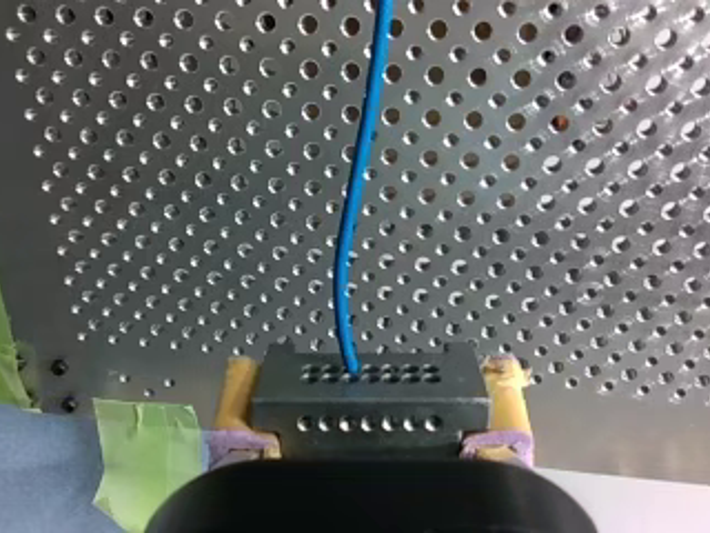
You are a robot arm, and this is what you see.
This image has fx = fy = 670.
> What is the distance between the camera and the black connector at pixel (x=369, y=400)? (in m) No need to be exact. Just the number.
0.12
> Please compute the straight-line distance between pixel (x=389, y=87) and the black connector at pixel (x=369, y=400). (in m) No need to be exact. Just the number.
0.23
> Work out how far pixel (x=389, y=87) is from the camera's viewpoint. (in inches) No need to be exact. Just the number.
13
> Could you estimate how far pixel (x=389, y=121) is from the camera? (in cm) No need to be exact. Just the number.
33
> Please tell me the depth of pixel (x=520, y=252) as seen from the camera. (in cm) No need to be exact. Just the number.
35
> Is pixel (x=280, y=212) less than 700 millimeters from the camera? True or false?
true
